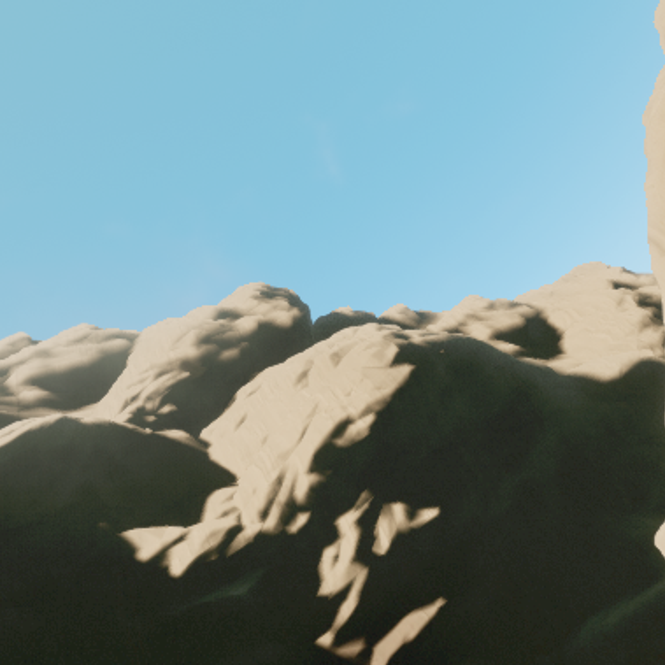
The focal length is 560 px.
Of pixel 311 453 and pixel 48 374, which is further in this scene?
pixel 48 374

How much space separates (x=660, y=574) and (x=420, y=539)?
19134mm

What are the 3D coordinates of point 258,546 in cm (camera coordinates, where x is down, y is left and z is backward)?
(1667, 573, -4894)

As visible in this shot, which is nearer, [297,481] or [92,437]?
[297,481]

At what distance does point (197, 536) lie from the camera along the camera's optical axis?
48929 millimetres

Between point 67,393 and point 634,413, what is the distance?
233 ft

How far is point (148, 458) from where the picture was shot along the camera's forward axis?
200 feet

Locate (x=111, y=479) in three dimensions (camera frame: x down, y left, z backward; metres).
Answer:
(13.66, 21.24, -59.00)

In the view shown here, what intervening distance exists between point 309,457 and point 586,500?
87.0 feet

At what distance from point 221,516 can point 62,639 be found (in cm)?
1364

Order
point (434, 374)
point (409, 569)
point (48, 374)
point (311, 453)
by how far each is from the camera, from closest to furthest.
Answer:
point (409, 569), point (311, 453), point (434, 374), point (48, 374)

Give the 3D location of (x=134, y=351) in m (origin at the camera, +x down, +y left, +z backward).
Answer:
(1.98, 27.40, -81.64)

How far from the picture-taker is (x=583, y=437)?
6055 cm

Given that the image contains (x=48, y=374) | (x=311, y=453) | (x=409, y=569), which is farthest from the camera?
(x=48, y=374)

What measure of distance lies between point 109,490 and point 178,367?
16.3 m

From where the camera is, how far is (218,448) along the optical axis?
196 ft

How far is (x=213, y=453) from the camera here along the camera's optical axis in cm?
5968

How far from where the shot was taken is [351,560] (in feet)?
154

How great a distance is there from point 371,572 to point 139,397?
34428 mm

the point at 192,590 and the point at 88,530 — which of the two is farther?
the point at 88,530

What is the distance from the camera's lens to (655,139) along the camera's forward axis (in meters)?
26.5

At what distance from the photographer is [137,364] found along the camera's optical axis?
244 ft

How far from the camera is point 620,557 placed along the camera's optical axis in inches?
1883
